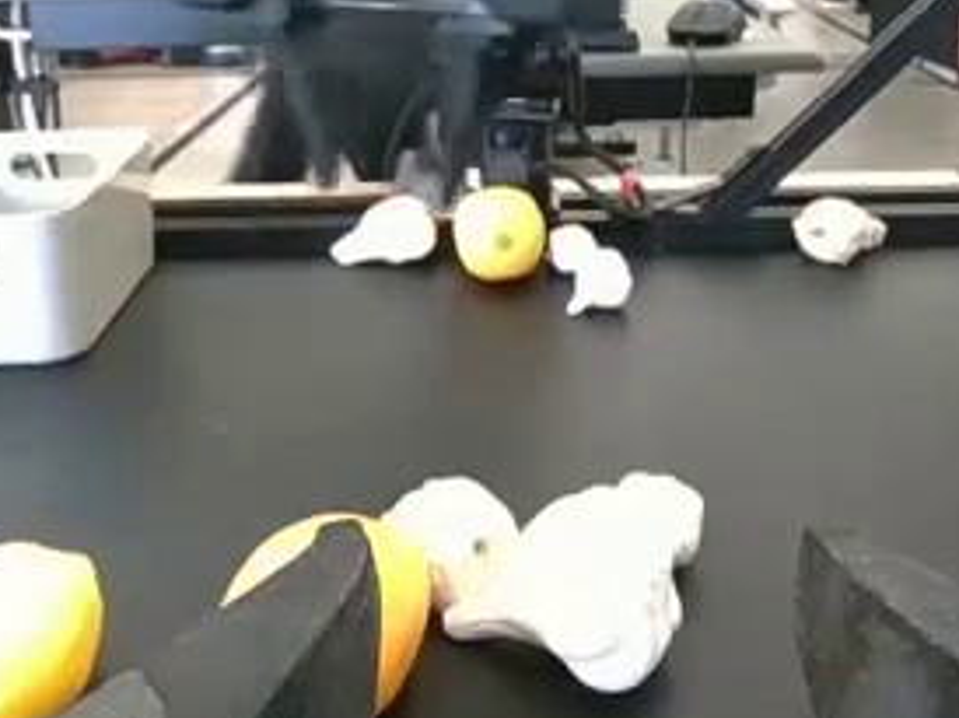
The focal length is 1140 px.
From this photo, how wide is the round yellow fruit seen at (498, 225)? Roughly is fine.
approx. 55 mm

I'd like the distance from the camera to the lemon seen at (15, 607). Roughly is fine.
approx. 329 mm

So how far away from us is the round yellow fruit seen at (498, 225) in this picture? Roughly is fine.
approx. 676 mm

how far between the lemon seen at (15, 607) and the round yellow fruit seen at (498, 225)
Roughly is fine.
approx. 407 mm

